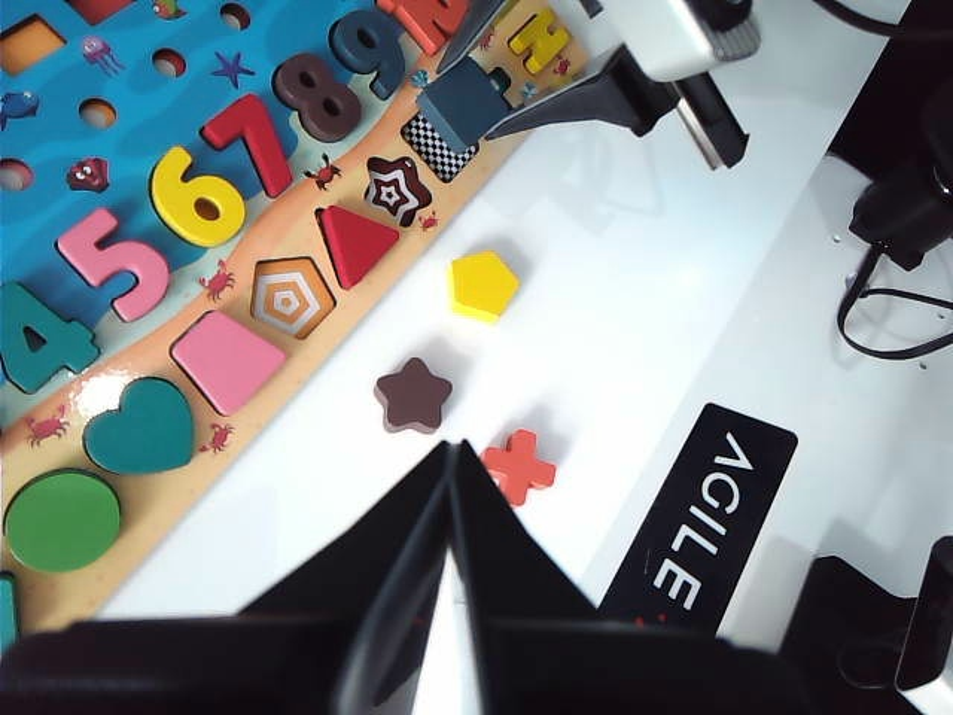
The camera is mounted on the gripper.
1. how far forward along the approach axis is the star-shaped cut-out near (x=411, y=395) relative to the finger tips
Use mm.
139
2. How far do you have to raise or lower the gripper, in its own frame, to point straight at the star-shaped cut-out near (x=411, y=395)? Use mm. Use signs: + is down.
65
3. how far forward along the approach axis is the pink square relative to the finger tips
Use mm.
119
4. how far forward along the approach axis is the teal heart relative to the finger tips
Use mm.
90
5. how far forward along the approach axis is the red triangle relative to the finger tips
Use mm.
174
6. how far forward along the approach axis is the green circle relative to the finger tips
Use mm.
62
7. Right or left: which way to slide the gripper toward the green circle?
left
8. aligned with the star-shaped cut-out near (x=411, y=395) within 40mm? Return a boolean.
false
